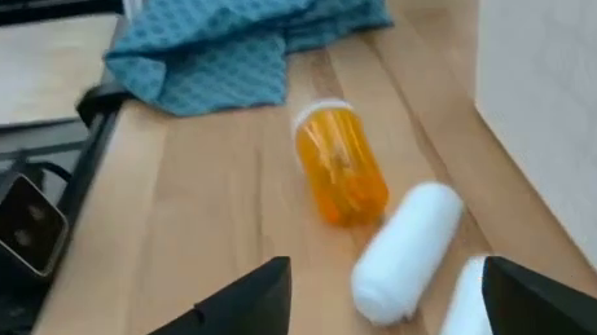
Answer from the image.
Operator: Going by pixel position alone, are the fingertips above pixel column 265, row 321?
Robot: Yes.
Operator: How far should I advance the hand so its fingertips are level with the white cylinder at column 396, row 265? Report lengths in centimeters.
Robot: 6.7 cm.
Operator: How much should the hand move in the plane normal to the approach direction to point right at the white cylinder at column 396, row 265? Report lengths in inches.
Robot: 0.5 in to the right and 1.4 in down.
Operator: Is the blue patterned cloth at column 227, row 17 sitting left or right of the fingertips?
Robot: Left.
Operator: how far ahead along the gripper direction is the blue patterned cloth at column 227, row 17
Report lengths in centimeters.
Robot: 29.3 cm.
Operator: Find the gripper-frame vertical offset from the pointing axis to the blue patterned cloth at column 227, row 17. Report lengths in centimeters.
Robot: 7.9 cm up.
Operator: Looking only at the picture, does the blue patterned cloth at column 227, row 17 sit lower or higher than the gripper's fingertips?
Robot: Higher.
